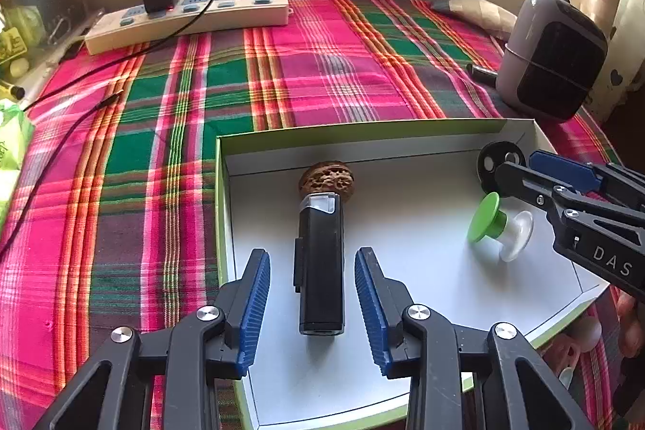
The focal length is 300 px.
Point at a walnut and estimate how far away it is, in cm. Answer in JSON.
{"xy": [326, 179], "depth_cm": 15.1}
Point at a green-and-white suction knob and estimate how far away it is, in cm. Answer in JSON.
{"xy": [496, 225], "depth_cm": 14.4}
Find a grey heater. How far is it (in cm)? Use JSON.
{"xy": [550, 57], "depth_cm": 18.8}
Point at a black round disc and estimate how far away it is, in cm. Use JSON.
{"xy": [496, 156], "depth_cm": 17.5}
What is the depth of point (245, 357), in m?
0.069
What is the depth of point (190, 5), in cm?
27.7
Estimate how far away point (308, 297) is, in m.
0.116
